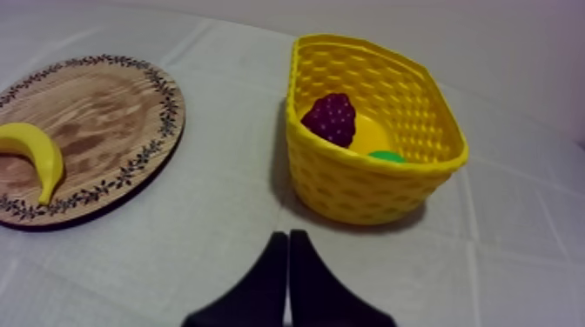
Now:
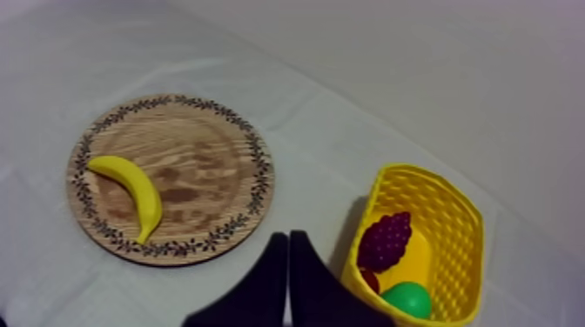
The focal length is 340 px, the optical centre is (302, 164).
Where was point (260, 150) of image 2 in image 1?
[162, 79]
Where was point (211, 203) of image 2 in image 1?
[118, 141]
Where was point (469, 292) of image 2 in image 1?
[448, 141]
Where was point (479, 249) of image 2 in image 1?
[437, 97]
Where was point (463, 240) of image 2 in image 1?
[415, 102]
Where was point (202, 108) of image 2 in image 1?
[94, 63]
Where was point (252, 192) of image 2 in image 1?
[162, 117]
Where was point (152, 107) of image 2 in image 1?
[43, 78]
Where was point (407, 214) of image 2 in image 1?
[343, 95]
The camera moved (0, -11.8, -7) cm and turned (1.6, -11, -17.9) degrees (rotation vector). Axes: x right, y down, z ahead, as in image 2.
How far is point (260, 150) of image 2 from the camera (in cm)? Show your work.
Same point in image 1: (162, 79)
Lens distortion: too large to triangulate
Depth by eye ≈ 51.0 cm
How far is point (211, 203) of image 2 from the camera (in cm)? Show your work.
Same point in image 1: (118, 141)
Lens distortion: too large to triangulate
Depth by eye ≈ 43.6 cm
